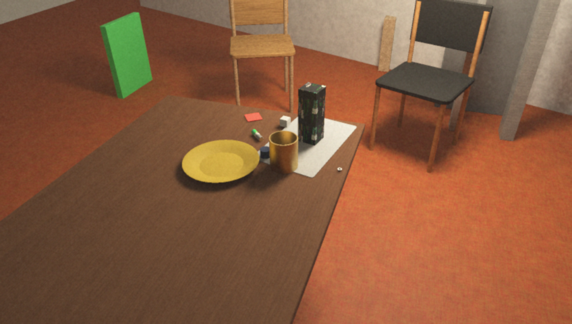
How much more distant from the viewpoint is the box at column 311, row 113 than the spot at column 144, row 217?
24 cm
How much more distant from the viewpoint is the tile at column 253, row 117 than the plate at column 220, row 160?
26 cm
How much more distant from the viewpoint is the spot at column 353, row 173 than the spot at column 313, row 121?
99 cm
